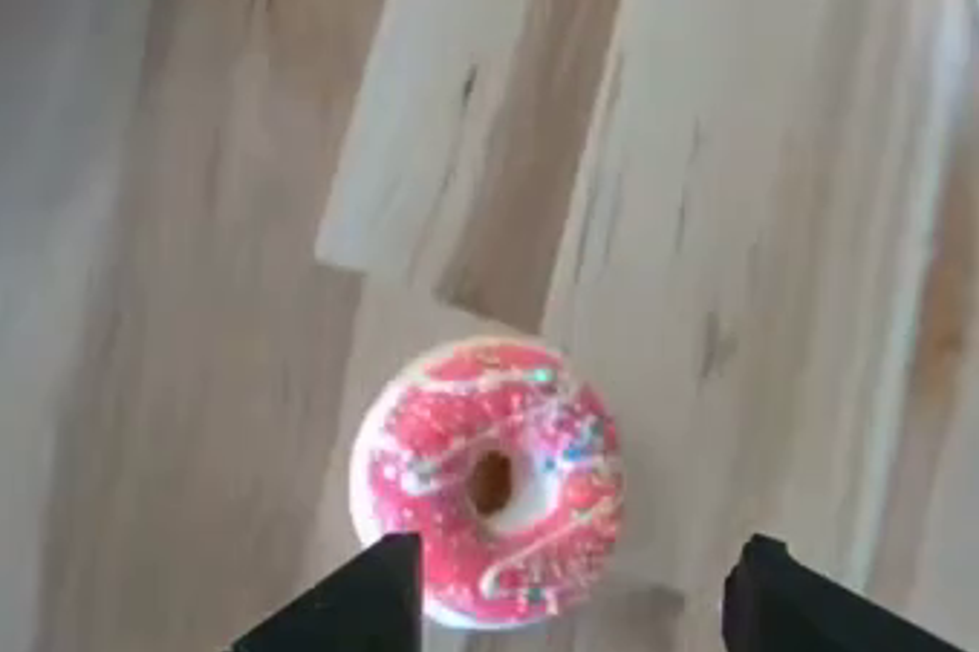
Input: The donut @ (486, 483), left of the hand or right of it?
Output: Left
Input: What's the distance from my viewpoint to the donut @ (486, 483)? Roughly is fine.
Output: 15 centimeters
